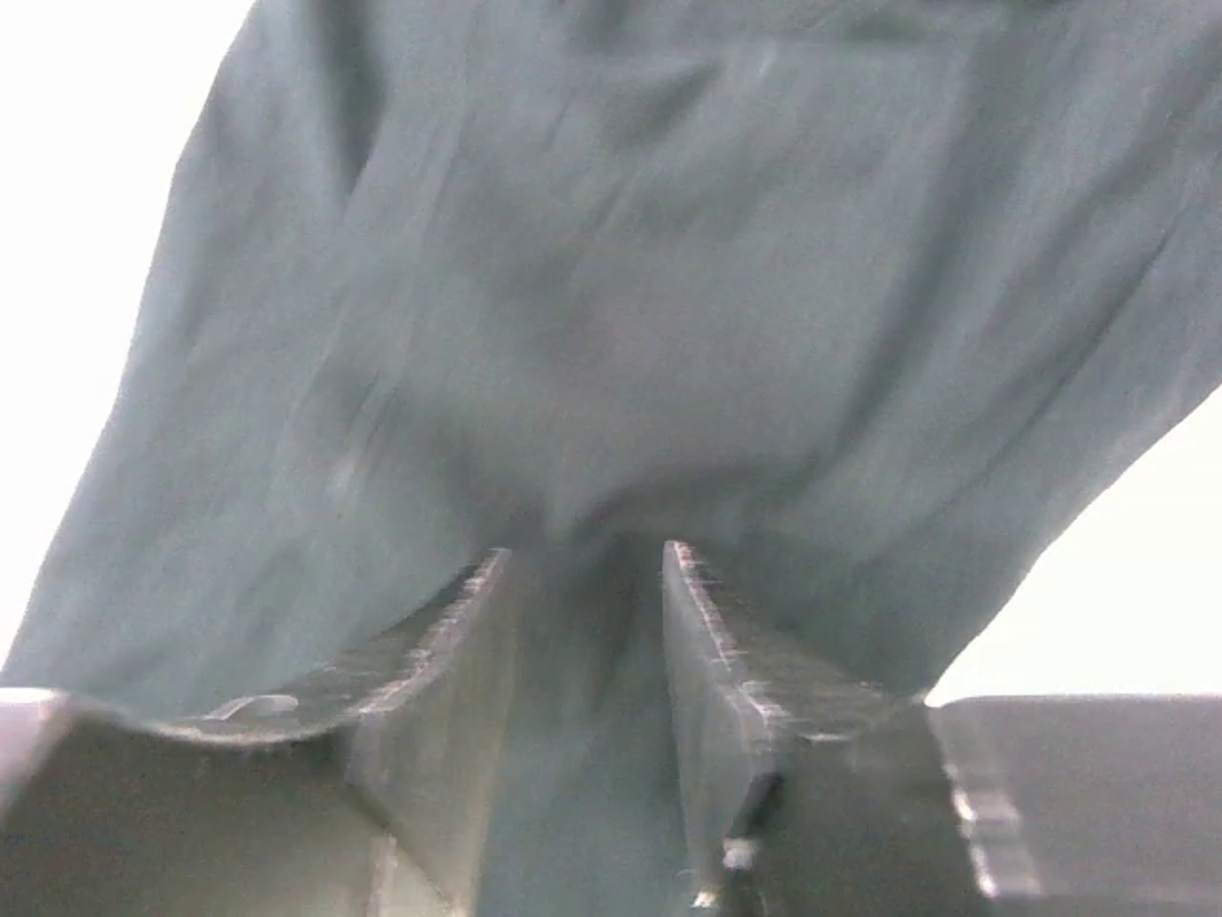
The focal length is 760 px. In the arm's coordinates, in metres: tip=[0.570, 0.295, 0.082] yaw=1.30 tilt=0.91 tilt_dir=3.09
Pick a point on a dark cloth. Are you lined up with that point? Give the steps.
Dark cloth: pixel (821, 291)
Going straight down, the gripper lands at: (623, 547)
Gap right in the picture ≈ 0.045 m
Gap up in the picture ≈ 0.055 m
Picture right, in the arm's axes = (cos(yaw), sin(yaw)) = (cos(1.30), sin(1.30)) = (0.267, 0.964)
Picture up, in the arm's axes = (-sin(yaw), cos(yaw)) = (-0.964, 0.267)
Move = gap right * picture right + gap up * picture up = 0.045 * (0.267, 0.964) + 0.055 * (-0.964, 0.267) = (-0.041, 0.058) m
Target = tip + move = (0.570, 0.295) + (-0.041, 0.058) = (0.529, 0.353) m
Length of the move = sqrt((-0.041)^2 + 0.058^2) = 0.071 m
Lined up (within 0.02 m)? 0.071 >= 0.02, so no
